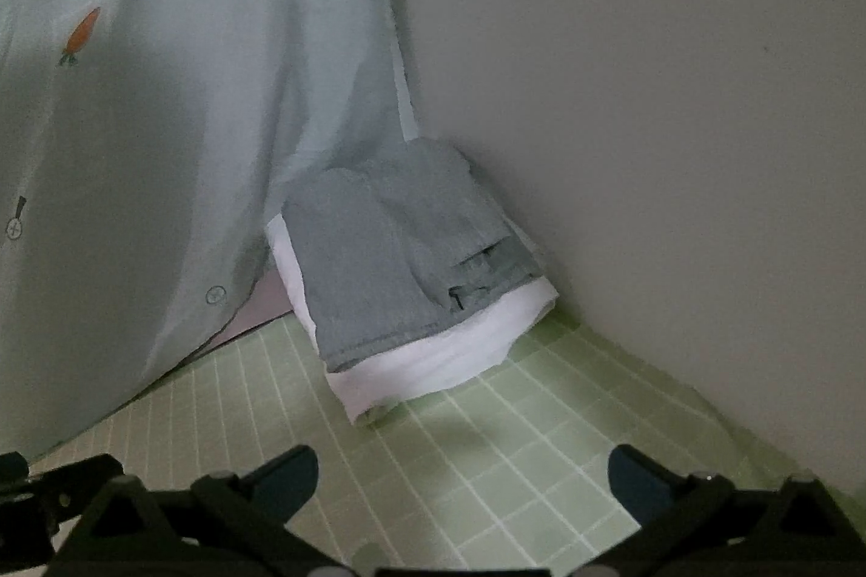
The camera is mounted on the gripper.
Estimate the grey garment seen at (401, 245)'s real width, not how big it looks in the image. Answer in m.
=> about 0.218 m
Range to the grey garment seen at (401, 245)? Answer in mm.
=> about 453 mm
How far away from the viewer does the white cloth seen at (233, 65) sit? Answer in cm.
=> about 37.5 cm
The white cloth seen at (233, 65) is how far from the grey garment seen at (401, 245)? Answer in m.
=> about 0.286 m
